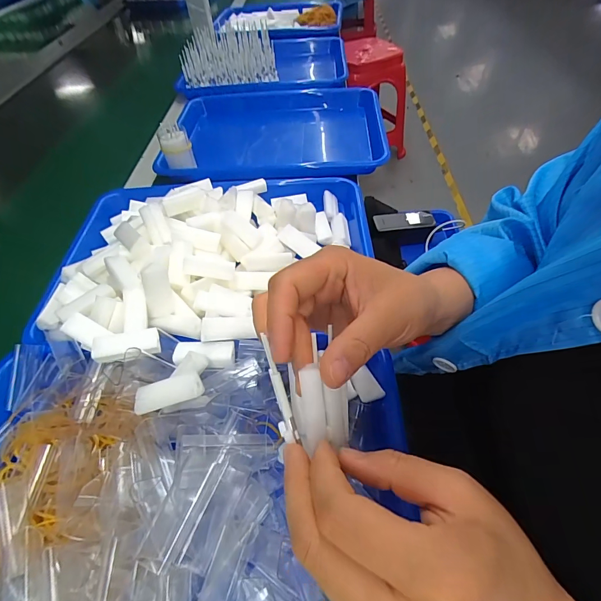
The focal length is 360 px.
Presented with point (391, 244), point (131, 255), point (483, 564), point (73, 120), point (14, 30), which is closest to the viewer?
point (483, 564)

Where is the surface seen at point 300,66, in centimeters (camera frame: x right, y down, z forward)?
(0.1, -55.5, 86.7)

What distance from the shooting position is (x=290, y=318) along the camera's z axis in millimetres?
189

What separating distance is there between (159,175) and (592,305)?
20.16 inches

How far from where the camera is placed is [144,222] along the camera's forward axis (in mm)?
368

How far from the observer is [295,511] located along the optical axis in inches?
5.98

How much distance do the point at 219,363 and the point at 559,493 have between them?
30.8 centimetres

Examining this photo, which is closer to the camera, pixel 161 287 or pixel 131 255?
pixel 161 287

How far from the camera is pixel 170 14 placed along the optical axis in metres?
1.32

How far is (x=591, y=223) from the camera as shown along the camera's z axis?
0.21 m

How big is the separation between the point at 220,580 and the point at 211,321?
0.537 ft

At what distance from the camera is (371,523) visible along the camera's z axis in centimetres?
13.1

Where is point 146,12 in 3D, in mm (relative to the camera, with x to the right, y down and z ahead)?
(-571, -1070, 1353)

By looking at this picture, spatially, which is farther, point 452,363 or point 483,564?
point 452,363

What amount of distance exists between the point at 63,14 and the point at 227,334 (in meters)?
2.47

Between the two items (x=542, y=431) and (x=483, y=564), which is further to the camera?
(x=542, y=431)

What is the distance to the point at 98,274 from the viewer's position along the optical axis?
0.36 metres

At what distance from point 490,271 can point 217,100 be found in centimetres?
60.2

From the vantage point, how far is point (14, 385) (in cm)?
30.2

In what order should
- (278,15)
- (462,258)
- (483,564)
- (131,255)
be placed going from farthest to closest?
1. (278,15)
2. (131,255)
3. (462,258)
4. (483,564)

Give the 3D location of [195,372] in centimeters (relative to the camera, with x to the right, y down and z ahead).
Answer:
(-7.3, 5.0, 25.3)

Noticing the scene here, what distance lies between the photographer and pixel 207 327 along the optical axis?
0.923 feet

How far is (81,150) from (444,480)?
1778 millimetres
